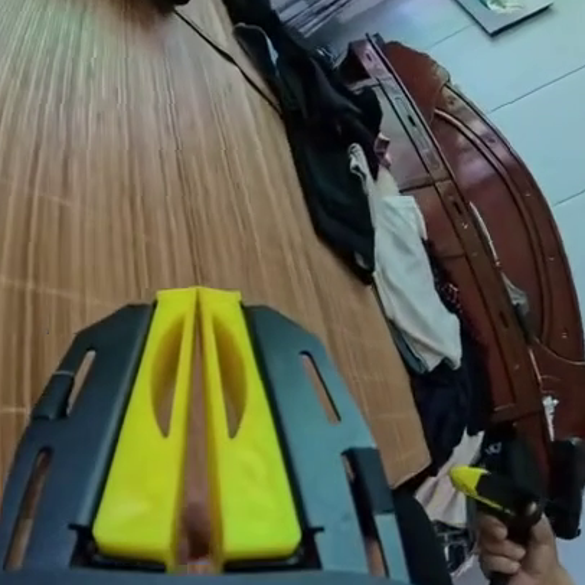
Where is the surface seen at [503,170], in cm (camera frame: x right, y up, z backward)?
(101.1, 55.6, -177.5)

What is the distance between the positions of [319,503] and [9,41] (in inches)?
15.04

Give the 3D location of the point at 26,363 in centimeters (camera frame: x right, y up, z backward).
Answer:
(-13.8, -3.8, -18.0)

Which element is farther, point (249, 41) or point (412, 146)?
point (412, 146)

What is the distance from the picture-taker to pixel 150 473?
0.067 m

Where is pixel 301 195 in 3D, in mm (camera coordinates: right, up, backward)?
(21, 184, -768)

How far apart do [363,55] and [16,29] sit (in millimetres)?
2343

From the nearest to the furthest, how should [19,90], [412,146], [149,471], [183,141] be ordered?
[149,471] < [19,90] < [183,141] < [412,146]

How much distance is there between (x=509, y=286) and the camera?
1623 mm

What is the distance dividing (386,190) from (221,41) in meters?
1.044

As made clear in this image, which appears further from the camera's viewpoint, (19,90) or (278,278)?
(278,278)

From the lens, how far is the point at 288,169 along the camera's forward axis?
2.511 feet

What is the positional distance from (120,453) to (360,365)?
652 millimetres

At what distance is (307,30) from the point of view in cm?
238.3

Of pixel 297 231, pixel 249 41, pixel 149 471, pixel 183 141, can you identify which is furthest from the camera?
pixel 249 41

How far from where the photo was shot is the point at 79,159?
0.273 metres

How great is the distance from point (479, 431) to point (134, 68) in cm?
127.8

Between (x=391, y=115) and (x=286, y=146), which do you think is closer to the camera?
(x=286, y=146)

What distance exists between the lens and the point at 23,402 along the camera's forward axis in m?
0.169

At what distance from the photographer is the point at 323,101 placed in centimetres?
91.5

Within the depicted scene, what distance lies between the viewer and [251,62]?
0.855m

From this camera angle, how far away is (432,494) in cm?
108.6

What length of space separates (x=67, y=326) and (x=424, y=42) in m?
2.675
